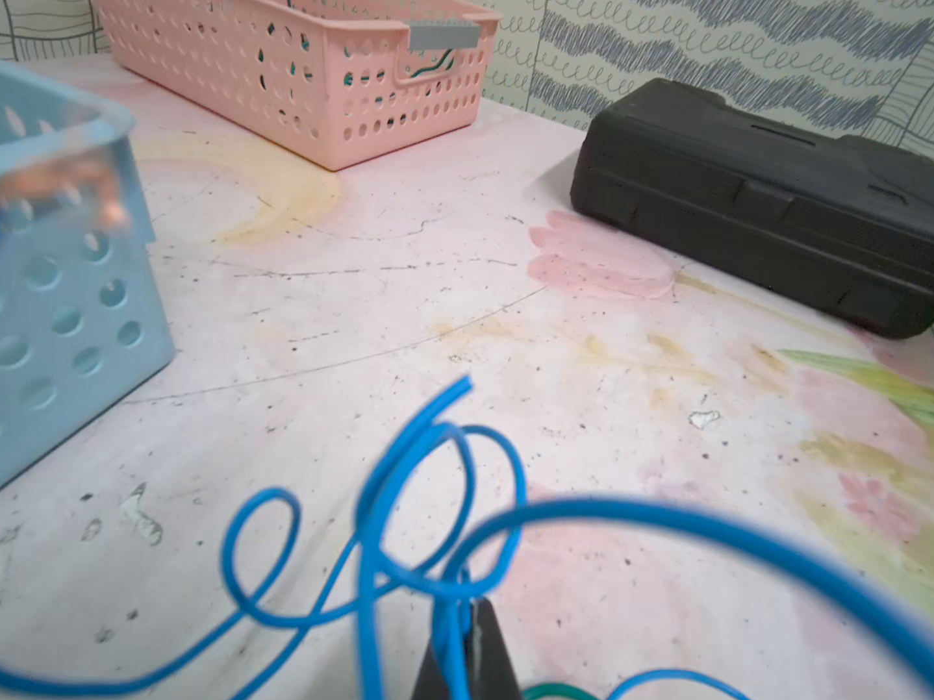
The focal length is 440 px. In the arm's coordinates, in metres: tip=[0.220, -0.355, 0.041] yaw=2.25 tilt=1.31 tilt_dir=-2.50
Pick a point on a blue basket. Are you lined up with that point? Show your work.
Blue basket: at (63, 342)
Spot straight below the gripper: (450, 674)
Offset right in the picture ~ -0.117 m
Offset up in the picture ~ 0.064 m
Picture right, in the arm's axes = (cos(yaw), sin(yaw)) = (cos(2.25), sin(2.25)) = (-0.628, 0.778)
Picture up, in the arm's axes = (-sin(yaw), cos(yaw)) = (-0.778, -0.628)
Move = offset right * picture right + offset up * picture up = -0.117 * (-0.628, 0.778) + 0.064 * (-0.778, -0.628) = (0.024, -0.131) m
Target = tip + move = (0.220, -0.355) + (0.024, -0.131) = (0.244, -0.486) m
Length of the move = sqrt(0.024**2 + (-0.131)**2) = 0.133 m
Lined up (within 0.02 m)? 0.133 >= 0.02, so no
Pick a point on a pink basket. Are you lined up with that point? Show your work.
Pink basket: at (310, 71)
Spot straight below the gripper: (450, 674)
Offset right in the picture ~ -0.099 m
Offset up in the picture ~ 0.280 m
Picture right, in the arm's axes = (cos(yaw), sin(yaw)) = (cos(2.25), sin(2.25)) = (-0.628, 0.778)
Picture up, in the arm's axes = (-sin(yaw), cos(yaw)) = (-0.778, -0.628)
Move = offset right * picture right + offset up * picture up = -0.099 * (-0.628, 0.778) + 0.280 * (-0.778, -0.628) = (-0.156, -0.253) m
Target = tip + move = (0.220, -0.355) + (-0.156, -0.253) = (0.064, -0.608) m
Length of the move = sqrt((-0.156)**2 + (-0.253)**2) = 0.297 m
Lined up (within 0.02 m)? 0.297 >= 0.02, so no
